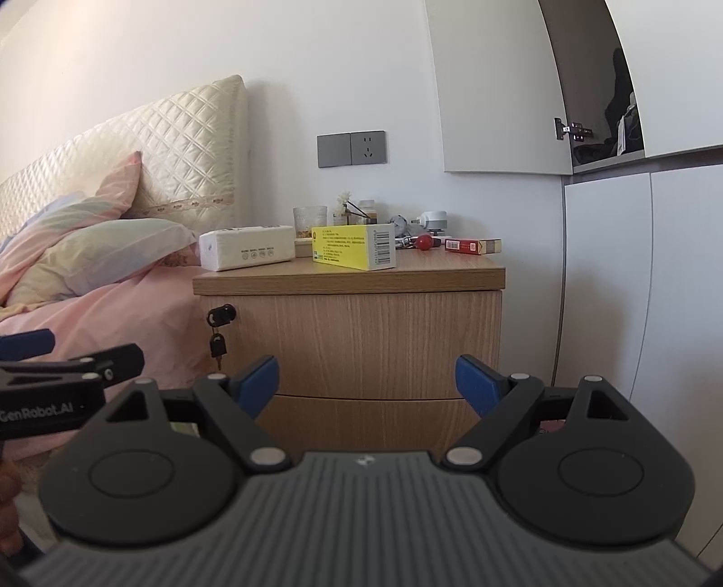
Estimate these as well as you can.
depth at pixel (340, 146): 0.787 m
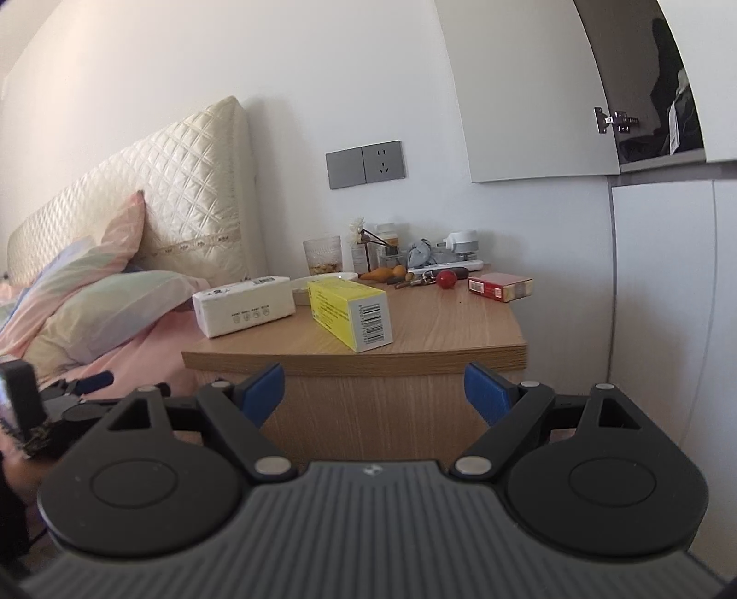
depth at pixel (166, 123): 0.792 m
